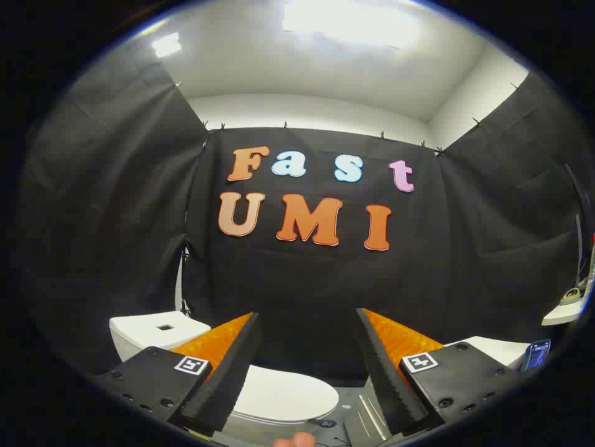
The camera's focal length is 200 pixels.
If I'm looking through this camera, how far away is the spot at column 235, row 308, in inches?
~45.4 in
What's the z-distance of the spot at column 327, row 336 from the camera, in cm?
~101.3 cm
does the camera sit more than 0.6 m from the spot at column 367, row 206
yes
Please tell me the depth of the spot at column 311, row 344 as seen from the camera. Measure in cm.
~101.6 cm
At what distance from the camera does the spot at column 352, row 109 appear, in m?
~2.188 m
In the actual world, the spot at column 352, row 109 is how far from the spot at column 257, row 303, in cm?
~266.3 cm
